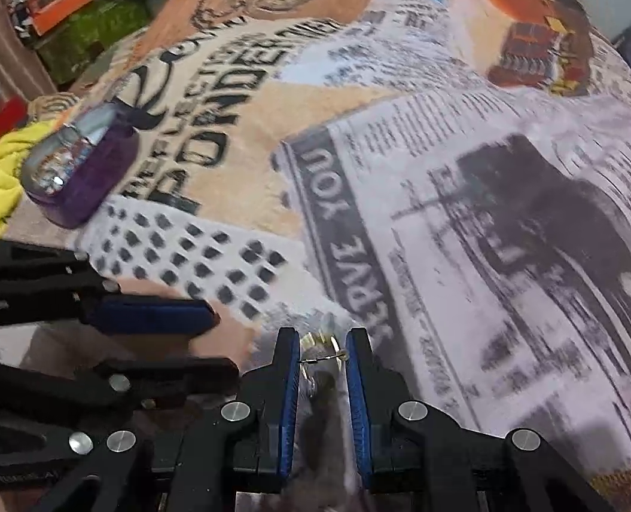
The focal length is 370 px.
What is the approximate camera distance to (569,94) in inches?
9.84

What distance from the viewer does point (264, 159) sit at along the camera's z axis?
211mm

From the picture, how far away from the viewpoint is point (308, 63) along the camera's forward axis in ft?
0.798

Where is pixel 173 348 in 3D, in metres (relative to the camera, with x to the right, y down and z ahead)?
(-0.066, 0.043, 0.160)

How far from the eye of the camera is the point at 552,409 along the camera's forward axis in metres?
0.083

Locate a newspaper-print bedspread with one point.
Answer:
(508, 166)

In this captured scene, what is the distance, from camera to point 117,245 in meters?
0.203

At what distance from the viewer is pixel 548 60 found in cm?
30.4

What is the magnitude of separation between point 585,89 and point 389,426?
36.2 cm

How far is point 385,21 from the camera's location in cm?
38.7

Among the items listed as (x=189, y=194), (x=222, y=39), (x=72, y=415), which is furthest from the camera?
(x=222, y=39)

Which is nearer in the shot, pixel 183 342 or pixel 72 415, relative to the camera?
pixel 72 415

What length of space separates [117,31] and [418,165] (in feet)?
5.758

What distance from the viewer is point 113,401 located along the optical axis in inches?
3.85

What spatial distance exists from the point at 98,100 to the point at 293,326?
31.3 cm

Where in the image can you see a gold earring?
(320, 357)

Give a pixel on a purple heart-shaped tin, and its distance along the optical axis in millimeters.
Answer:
(80, 166), 201 millimeters

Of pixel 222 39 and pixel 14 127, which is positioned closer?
pixel 222 39

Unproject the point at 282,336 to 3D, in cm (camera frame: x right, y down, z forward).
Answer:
(-1.1, 2.6, 11.5)

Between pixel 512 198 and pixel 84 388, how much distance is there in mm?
198
